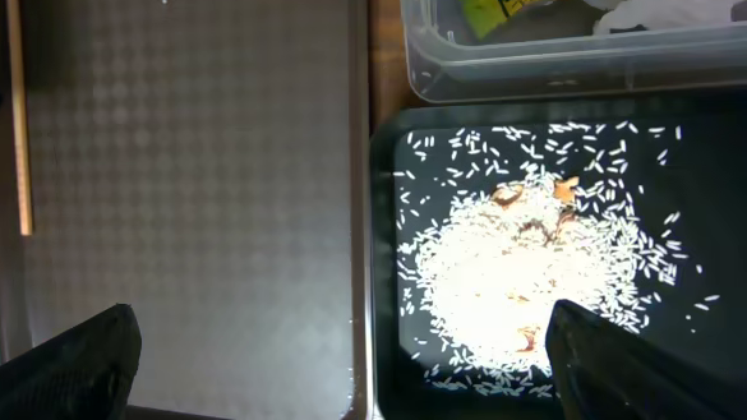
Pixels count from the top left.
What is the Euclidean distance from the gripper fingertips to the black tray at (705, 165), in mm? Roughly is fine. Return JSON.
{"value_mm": 241}
